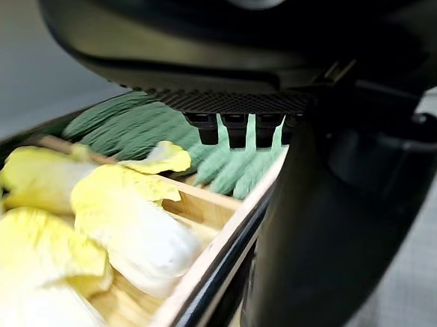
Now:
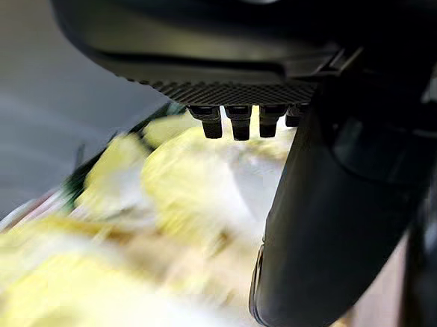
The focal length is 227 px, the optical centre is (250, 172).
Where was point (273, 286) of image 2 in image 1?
on the gripper
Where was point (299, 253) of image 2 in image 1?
on the gripper
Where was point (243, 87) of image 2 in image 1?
on the gripper
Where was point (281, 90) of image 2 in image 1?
on the gripper
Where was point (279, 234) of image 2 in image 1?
on the gripper
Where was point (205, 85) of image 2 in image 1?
on the gripper
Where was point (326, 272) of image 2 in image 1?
on the gripper
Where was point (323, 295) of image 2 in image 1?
on the gripper
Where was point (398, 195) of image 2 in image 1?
on the gripper
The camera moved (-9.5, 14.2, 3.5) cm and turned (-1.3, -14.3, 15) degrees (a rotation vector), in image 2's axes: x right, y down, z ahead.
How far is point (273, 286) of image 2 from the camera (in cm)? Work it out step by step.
In image 1: it moves with the camera, so can't triangulate
Estimated depth ≈ 7.8 cm
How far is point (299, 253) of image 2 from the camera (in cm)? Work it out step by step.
In image 1: it moves with the camera, so can't triangulate
Estimated depth ≈ 6.6 cm
